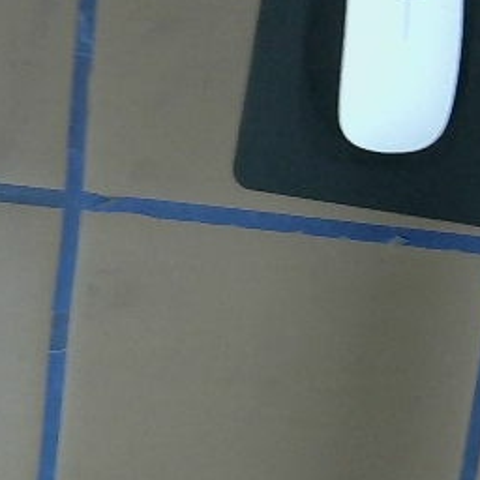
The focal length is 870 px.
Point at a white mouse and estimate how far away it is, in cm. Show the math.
Location: (402, 44)
Endpoints: (343, 35), (461, 45)
Size in pixels = sqrt((461 - 343)**2 + (45 - 35)**2) = 118 px
Physical size ~ 5.9 cm
Depth = focal length * physical size / size in pixels = 870 * 5.9 / 118 = 43.5 cm
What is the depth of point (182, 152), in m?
0.463
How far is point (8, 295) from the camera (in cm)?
47.4
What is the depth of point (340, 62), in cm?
45.7
